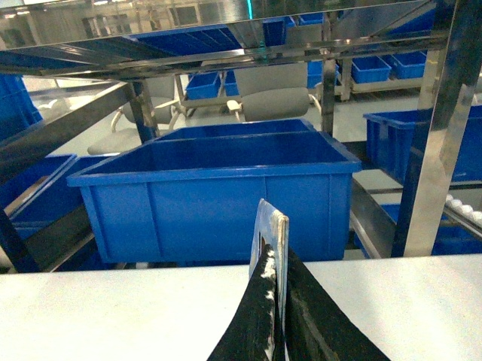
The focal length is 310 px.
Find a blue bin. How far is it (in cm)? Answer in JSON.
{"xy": [169, 201], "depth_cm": 50.1}
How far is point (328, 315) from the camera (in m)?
0.07
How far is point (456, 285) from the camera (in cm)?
38.2
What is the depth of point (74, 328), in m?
0.39
